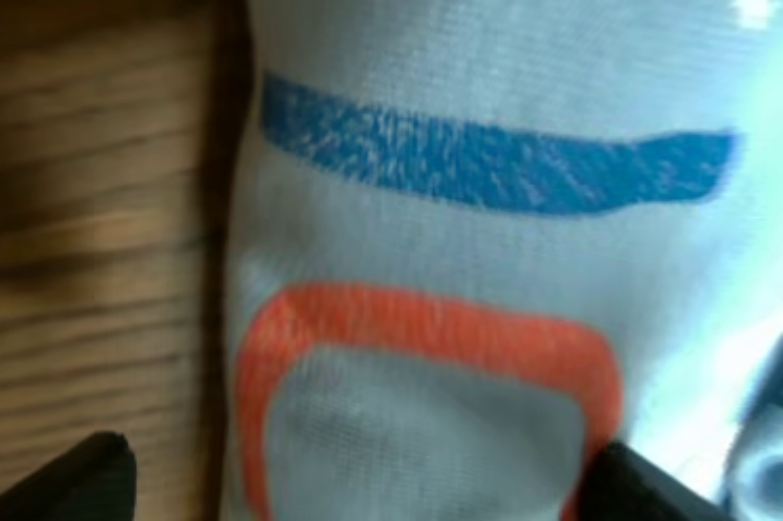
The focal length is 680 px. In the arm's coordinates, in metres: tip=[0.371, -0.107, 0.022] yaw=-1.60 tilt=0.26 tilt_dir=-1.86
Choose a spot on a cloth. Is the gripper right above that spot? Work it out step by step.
Cloth: at (641, 133)
Where the gripper would land: (359, 470)
Error right in the image ≈ 0.025 m
Error up in the image ≈ 0.053 m
Image right, in the arm's axes = (cos(yaw), sin(yaw)) = (cos(-1.60), sin(-1.60)) = (-0.029, -1.000)
Image up, in the arm's axes = (-sin(yaw), cos(yaw)) = (1.000, -0.029)
Move = error right * image right + error up * image up = 0.025 * (-0.029, -1.000) + 0.053 * (1.000, -0.029) = (0.052, -0.027) m
Goal = tip + move = (0.371, -0.107) + (0.052, -0.027) = (0.423, -0.134) m
Distance to move = sqrt(0.052^2 + (-0.027)^2) = 0.059 m
Lined up (within 0.02 m)? 0.059 >= 0.02, so no
